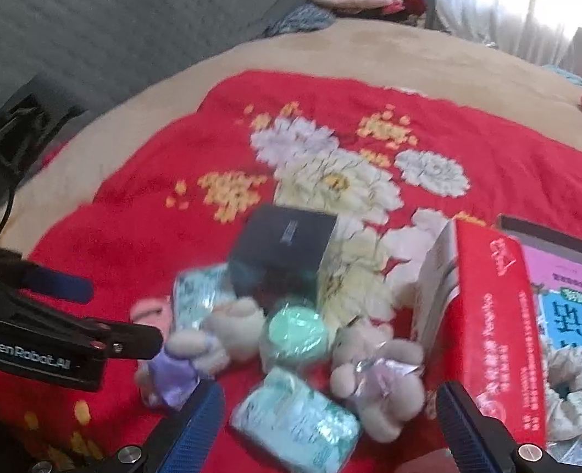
Question: Is the camera more than 40 centimeters away from the surface at <234, 367>?
(A) No (B) Yes
Answer: A

Question: Answer this for the image: the surface at <181, 441> closer to the camera than the surface at <576, 229>?
(A) No (B) Yes
Answer: B

Question: Need depth of the surface at <370, 369> from the camera.
(A) 20.4 centimeters (B) 6.6 centimeters (C) 11.7 centimeters
Answer: A

Question: Relative to the camera, is the surface at <57, 238> farther off than the surface at <340, 137>?
(A) Yes (B) No
Answer: B

Question: Is the surface at <530, 157> in excess of 100 centimeters from the lens?
(A) No (B) Yes
Answer: A

